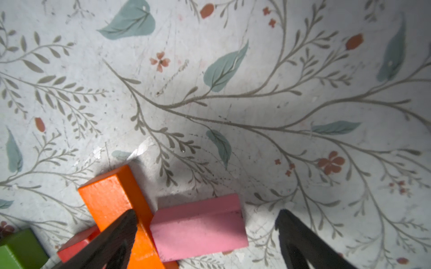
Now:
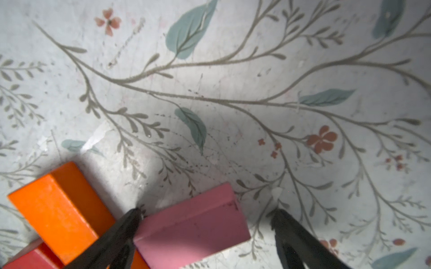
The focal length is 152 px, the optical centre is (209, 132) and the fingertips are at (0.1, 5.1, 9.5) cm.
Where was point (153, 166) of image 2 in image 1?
[184, 176]
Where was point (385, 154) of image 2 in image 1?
[389, 179]
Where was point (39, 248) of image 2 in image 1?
[88, 238]
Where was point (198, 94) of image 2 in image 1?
[226, 120]
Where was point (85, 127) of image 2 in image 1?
[132, 141]
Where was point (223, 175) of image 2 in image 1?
[243, 188]
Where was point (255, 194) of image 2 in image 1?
[270, 206]
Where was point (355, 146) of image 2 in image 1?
[361, 170]
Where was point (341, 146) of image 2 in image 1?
[348, 169]
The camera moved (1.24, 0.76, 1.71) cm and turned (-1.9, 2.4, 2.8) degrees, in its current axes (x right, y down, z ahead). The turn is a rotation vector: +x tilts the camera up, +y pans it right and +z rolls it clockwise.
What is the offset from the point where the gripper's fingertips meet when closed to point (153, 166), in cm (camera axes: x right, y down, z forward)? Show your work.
In image 1: (184, 176)
Lens distortion: small
With the camera's turn undone = (184, 176) rotated by (1.9, -2.4, -2.8) degrees = (180, 172)
Parallax in x = 180 - 153 = 27 px
Pixels from centre = 180 - 209 = -29 px
Depth = (focal length × move right - pixels from centre × move ahead) / parallax = (152 × 1.24 - (-29) × 1.71) / 27 = (188.48 - (-49.59)) / 27 = 238.07 / 27 = 8.8 cm
Right of the camera = (x - centre x) × depth / focal length = (153 - 209) × 8.8 / 152 = -3.2 cm
Down from the camera = (y - centre y) × depth / focal length = (166 - 132) × 8.8 / 152 = 2.0 cm
Offset = (right, down, depth) - fingertips = (-3.2, 2.0, 8.8) - (0.1, 5.1, 9.5) = (-3.3, -3.1, -0.7) cm
Would the fingertips close on that exact spot? no
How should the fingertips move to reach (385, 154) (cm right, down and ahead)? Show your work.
In image 1: (389, 179)
Lens distortion: small
With the camera's turn undone = (389, 179) rotated by (1.9, -2.4, -2.8) degrees = (375, 163)
Parallax in x = 375 - 385 = -10 px
Pixels from centre = 375 - 209 = 166 px
Depth = (focal length × move right - pixels from centre × move ahead) / parallax = (152 × 1.24 - 166 × 1.71) / (-10) = (188.48 - 283.86) / (-10) = -95.38 / (-10) = 9.5 cm
Right of the camera = (x - centre x) × depth / focal length = (385 - 209) × 9.5 / 152 = 11.0 cm
Down from the camera = (y - centre y) × depth / focal length = (154 - 132) × 9.5 / 152 = 1.4 cm
Offset = (right, down, depth) - fingertips = (11.0, 1.4, 9.5) - (0.1, 5.1, 9.5) = (10.9, -3.7, 0.0) cm
Would the fingertips close on that exact spot? no
